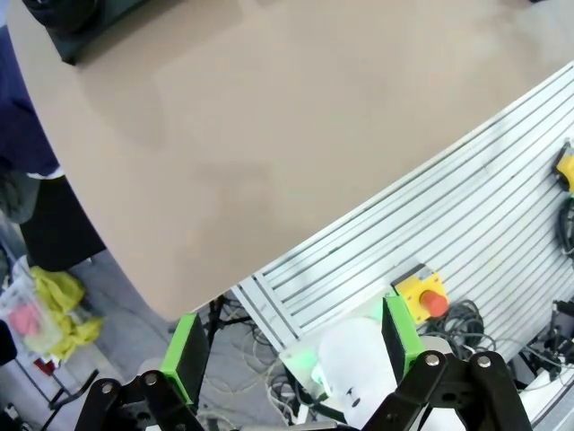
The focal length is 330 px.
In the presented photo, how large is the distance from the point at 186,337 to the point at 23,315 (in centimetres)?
151.6

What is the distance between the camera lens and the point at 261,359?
4.600 ft

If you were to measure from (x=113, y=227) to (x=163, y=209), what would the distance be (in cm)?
7.4

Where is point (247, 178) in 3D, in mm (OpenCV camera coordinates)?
(-51, -51, 383)

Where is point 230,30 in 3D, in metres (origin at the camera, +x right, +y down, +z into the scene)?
(-0.073, -0.236, 0.351)

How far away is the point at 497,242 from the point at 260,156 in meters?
0.533

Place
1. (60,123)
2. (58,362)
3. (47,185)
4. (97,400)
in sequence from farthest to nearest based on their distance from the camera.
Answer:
(58,362), (47,185), (60,123), (97,400)

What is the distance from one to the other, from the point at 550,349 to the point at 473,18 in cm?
75.3

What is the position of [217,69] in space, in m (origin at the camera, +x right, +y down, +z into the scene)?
(-0.087, -0.183, 0.358)

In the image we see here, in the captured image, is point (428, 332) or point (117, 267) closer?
point (428, 332)

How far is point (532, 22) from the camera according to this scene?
0.385m

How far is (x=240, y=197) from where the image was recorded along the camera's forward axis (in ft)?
1.267

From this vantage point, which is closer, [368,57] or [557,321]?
[368,57]

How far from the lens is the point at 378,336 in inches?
20.14

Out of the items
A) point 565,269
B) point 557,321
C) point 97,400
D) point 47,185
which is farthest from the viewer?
point 47,185

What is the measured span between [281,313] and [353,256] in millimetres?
164

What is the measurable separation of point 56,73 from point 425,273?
2.183ft

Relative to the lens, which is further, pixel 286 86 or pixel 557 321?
pixel 557 321

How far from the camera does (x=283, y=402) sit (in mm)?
1413

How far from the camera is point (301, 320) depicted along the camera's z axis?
0.569 meters

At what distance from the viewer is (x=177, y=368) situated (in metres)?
0.108

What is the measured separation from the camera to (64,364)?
1333 mm

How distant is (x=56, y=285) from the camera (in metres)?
1.128
